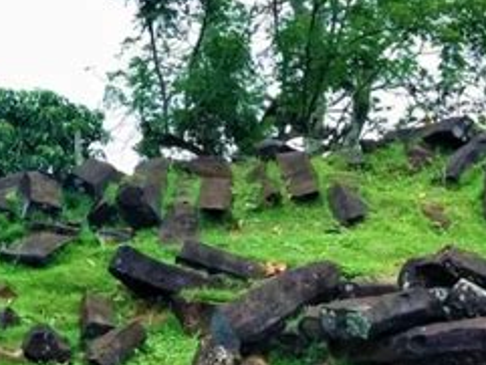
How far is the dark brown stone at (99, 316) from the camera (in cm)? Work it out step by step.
Endpoints: (91, 291), (91, 340)
Actual size ≈ 34.4 cm
Apparent size = 340 − 291 = 49 px
Focal length ≈ 1150 px
Depth = focal length × actual size ÷ apparent size = 1150 × 34.4 ÷ 49 = 807.3 cm
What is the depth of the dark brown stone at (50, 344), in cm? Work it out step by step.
Endpoints: (21, 348), (71, 348)
Actual size ≈ 32.3 cm
Apparent size = 71 − 21 = 50 px
Depth = focal length × actual size ÷ apparent size = 1150 × 32.3 ÷ 50 = 742.9 cm
